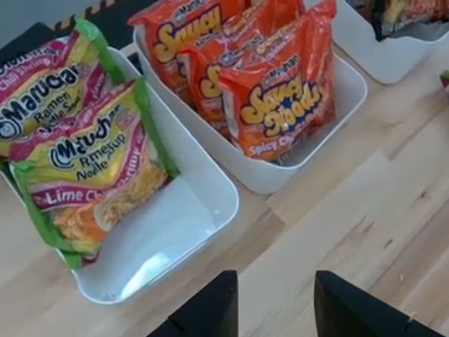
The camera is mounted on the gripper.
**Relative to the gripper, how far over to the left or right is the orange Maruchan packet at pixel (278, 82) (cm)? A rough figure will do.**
I'd say 2 cm to the right.

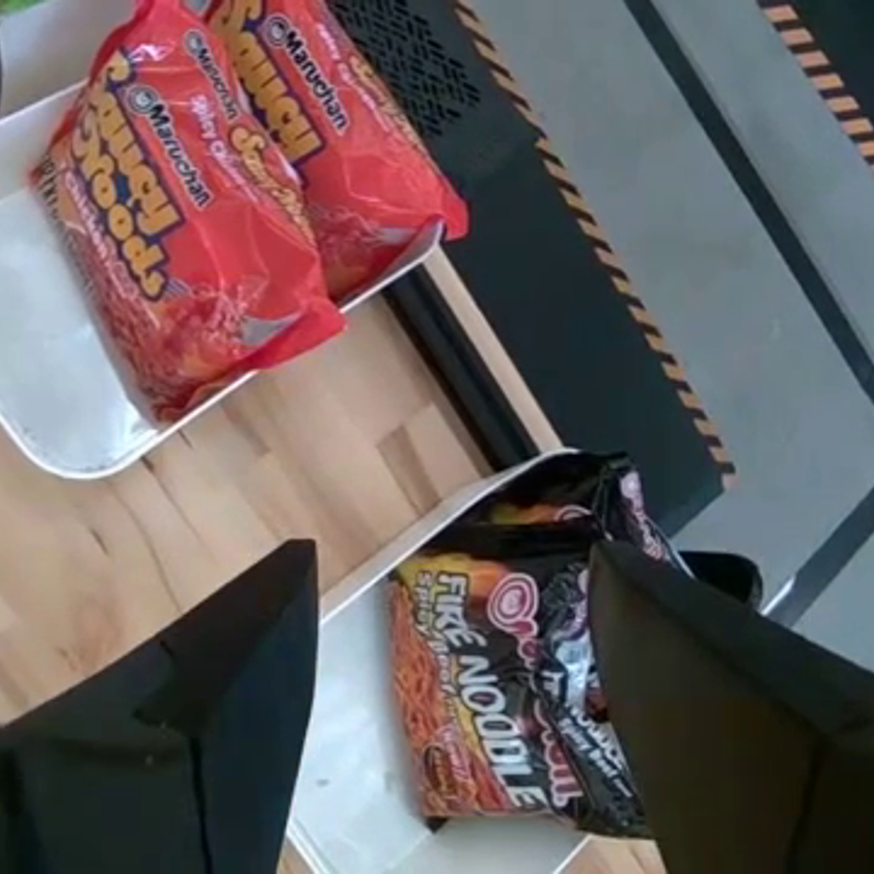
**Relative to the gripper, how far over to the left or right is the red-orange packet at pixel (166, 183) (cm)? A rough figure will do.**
I'd say 9 cm to the left.

